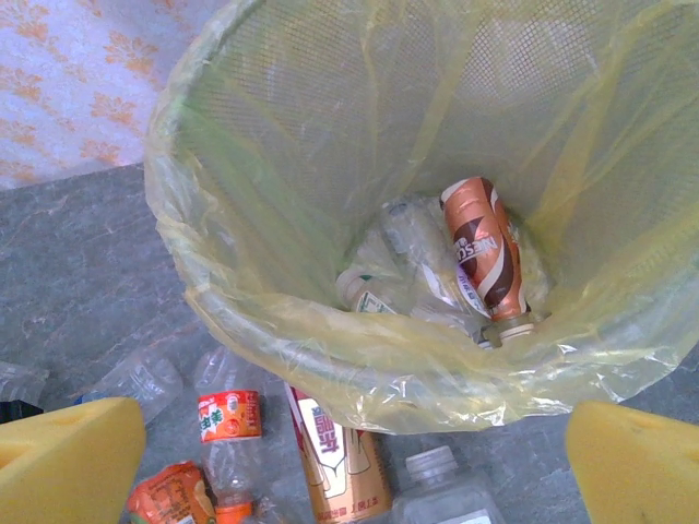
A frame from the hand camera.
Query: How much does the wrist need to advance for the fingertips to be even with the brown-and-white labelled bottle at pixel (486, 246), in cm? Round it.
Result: 29 cm
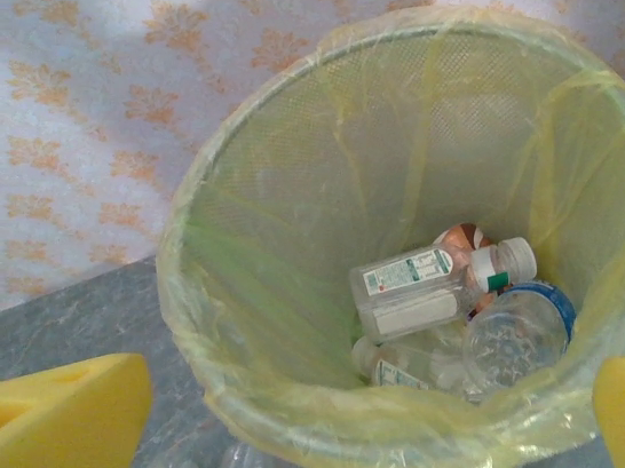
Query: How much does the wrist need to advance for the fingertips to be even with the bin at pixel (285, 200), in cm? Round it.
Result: 25 cm
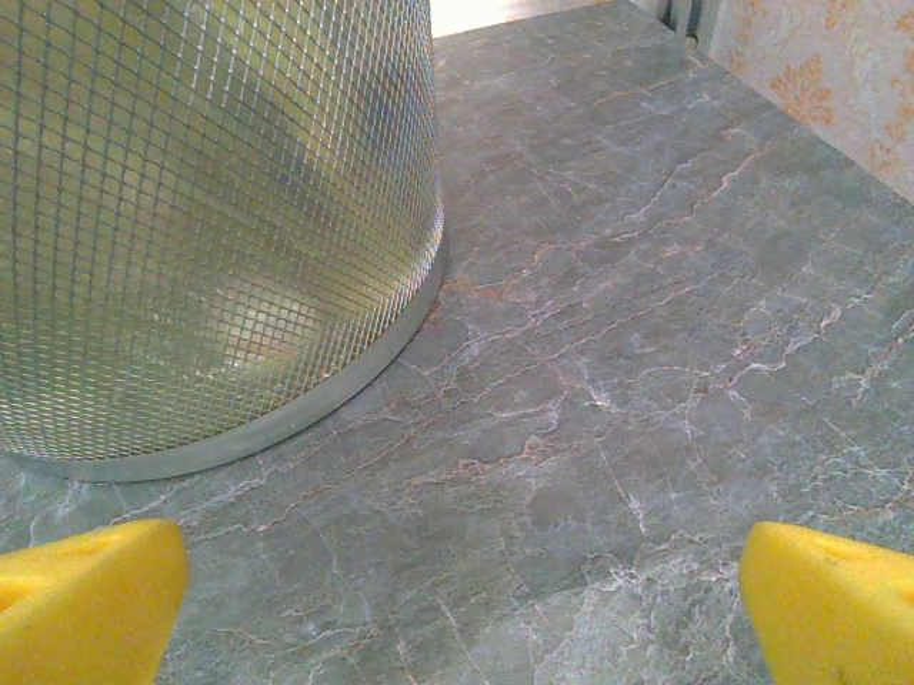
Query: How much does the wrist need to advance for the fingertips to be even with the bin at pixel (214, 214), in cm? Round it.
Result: 6 cm
